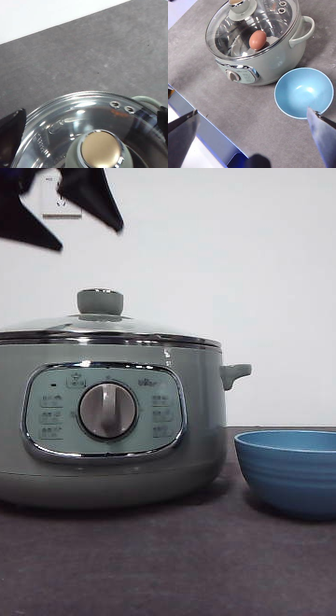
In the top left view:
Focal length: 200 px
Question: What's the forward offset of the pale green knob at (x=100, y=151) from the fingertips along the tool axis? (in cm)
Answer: around 4.4 cm

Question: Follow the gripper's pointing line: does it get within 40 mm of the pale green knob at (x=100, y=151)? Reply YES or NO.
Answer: NO

